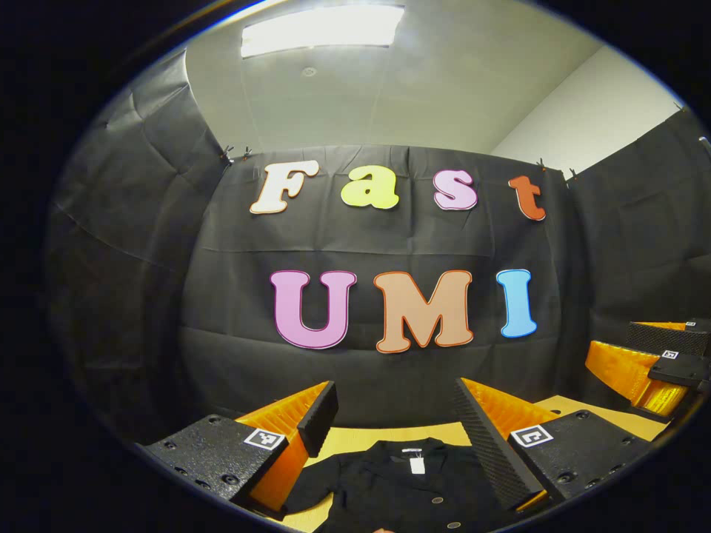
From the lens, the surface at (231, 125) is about 1.761 m away.
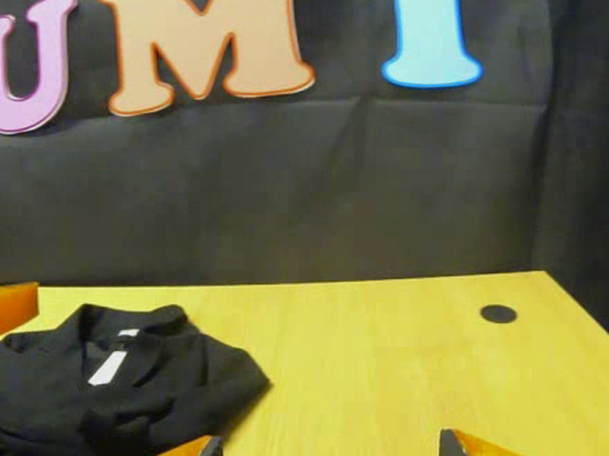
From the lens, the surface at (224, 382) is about 0.461 m away.
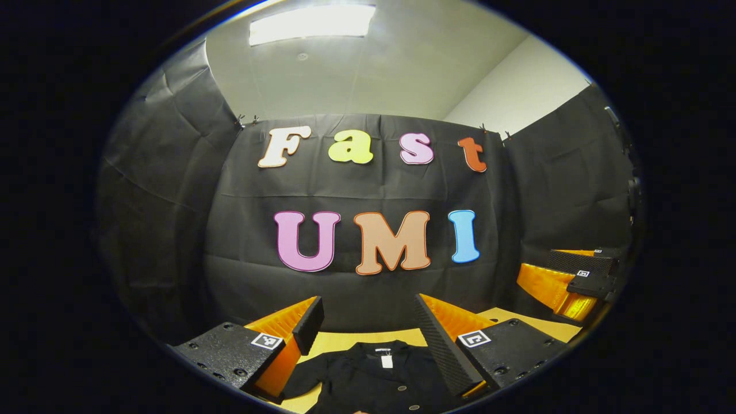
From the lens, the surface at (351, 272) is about 0.691 m away.
